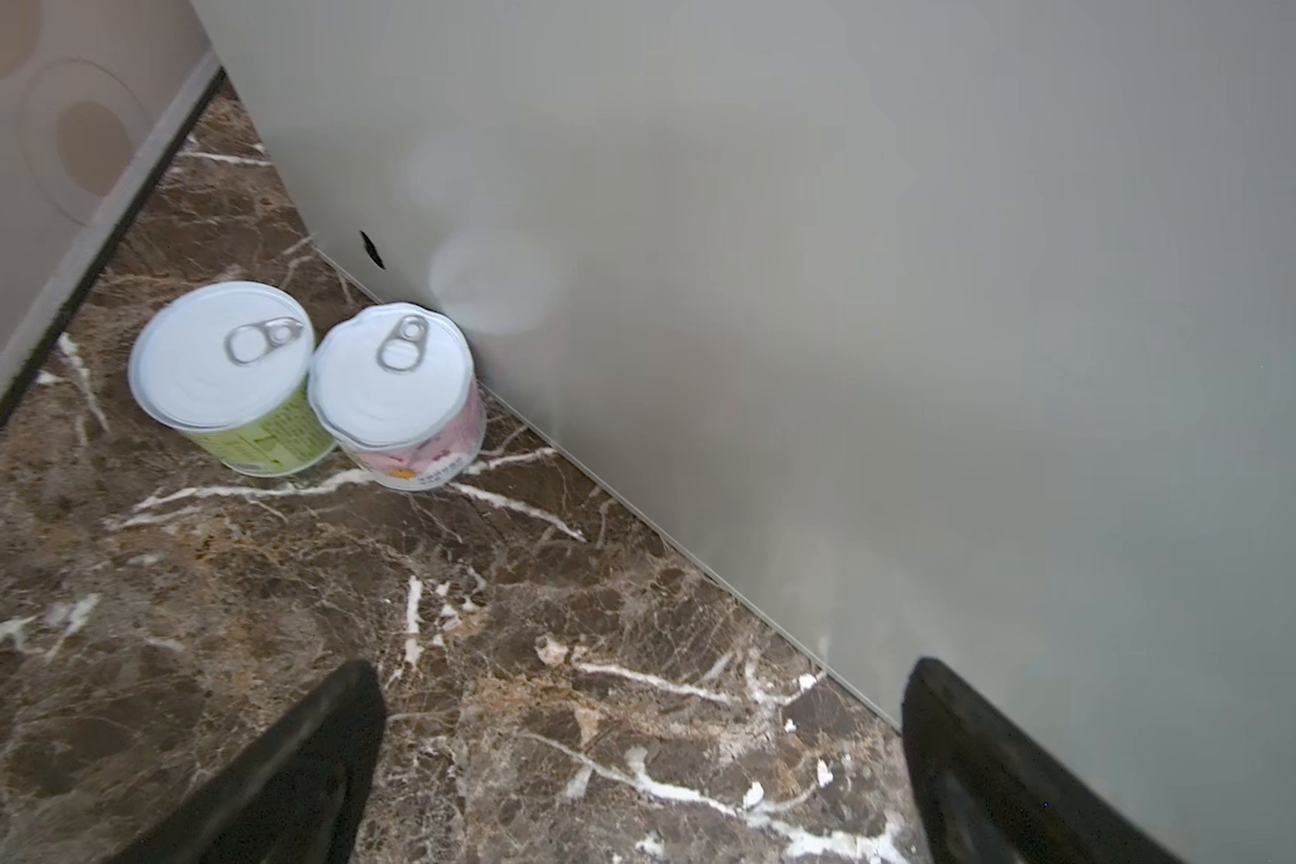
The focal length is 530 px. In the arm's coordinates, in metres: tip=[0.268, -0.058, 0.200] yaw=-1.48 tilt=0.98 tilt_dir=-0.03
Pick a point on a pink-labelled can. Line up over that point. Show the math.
Pink-labelled can: pixel (392, 389)
Where the gripper would land: (566, 704)
Offset right in the picture: about -0.095 m
Offset up in the picture: about 0.126 m
Picture right, in the arm's axes = (cos(yaw), sin(yaw)) = (cos(-1.48), sin(-1.48)) = (0.091, -0.996)
Picture up, in the arm's axes = (-sin(yaw), cos(yaw)) = (0.996, 0.091)
Move = offset right * picture right + offset up * picture up = -0.095 * (0.091, -0.996) + 0.126 * (0.996, 0.091) = (0.117, 0.106) m
Target = tip + move = (0.268, -0.058) + (0.117, 0.106) = (0.385, 0.048) m
Length of the move = sqrt(0.117^2 + 0.106^2) = 0.158 m
Lined up to begin with (within 0.02 m)? 0.158 >= 0.02, so no
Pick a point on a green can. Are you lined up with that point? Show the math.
Green can: pixel (220, 357)
Where the gripper would land: (566, 704)
Offset right in the picture: about -0.173 m
Offset up in the picture: about 0.135 m
Picture right, in the arm's axes = (cos(yaw), sin(yaw)) = (cos(-1.48), sin(-1.48)) = (0.091, -0.996)
Picture up, in the arm's axes = (-sin(yaw), cos(yaw)) = (0.996, 0.091)
Move = offset right * picture right + offset up * picture up = -0.173 * (0.091, -0.996) + 0.135 * (0.996, 0.091) = (0.119, 0.185) m
Target = tip + move = (0.268, -0.058) + (0.119, 0.185) = (0.387, 0.127) m
Length of the move = sqrt(0.119^2 + 0.185^2) = 0.220 m
Lined up (within 0.02 m)? 0.220 >= 0.02, so no
